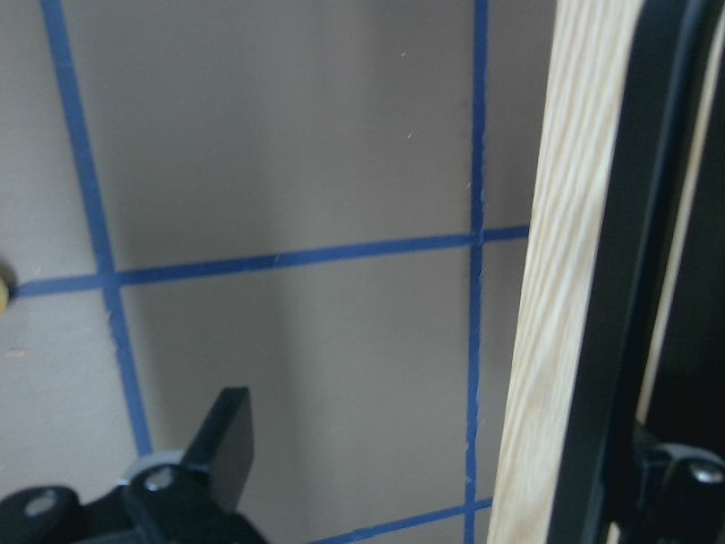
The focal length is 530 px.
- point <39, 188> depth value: 29 centimeters
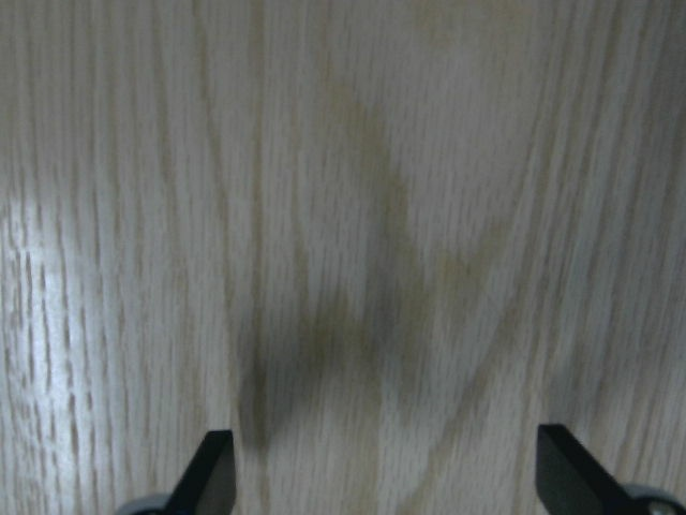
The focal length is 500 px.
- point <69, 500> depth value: 17 centimeters
